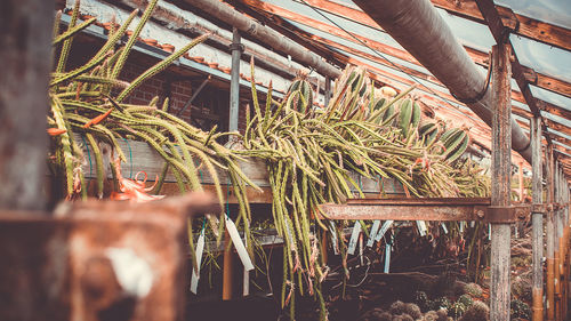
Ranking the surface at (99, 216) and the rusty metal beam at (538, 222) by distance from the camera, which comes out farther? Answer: the rusty metal beam at (538, 222)
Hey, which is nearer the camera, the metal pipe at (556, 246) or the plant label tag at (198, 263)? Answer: Going with the plant label tag.
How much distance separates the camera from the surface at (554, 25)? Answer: Estimated at 1.83 metres.
